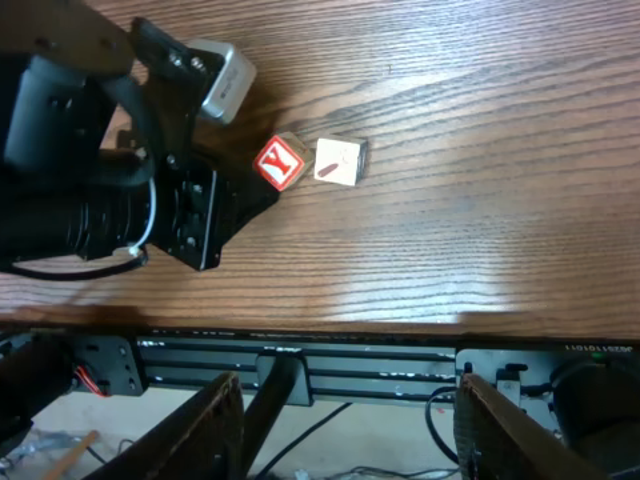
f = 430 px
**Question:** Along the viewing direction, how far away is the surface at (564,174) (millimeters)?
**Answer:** 290 mm.

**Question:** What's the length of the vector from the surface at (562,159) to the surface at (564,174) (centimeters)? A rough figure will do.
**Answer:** 1 cm.

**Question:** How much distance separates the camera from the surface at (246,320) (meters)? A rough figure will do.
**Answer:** 0.41 m.

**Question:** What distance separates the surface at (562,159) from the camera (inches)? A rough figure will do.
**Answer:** 11 in.

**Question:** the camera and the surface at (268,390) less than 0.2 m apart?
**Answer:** No.

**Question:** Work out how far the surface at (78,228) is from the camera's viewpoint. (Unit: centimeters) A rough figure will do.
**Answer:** 22 cm.

